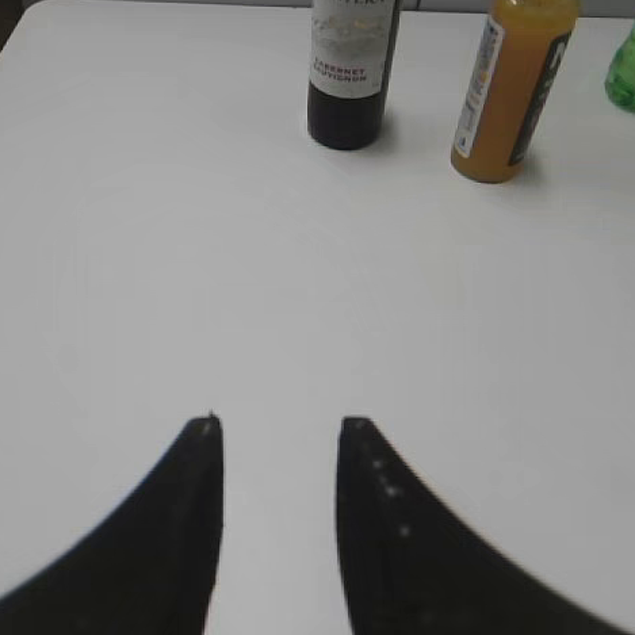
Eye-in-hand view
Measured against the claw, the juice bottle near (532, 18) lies right.
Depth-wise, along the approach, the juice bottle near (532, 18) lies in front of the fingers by 31.3 centimeters.
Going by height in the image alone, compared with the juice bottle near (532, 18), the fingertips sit lower.
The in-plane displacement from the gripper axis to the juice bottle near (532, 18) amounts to 14.7 centimeters right and 8.4 centimeters up.
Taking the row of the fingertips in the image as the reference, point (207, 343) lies above it.
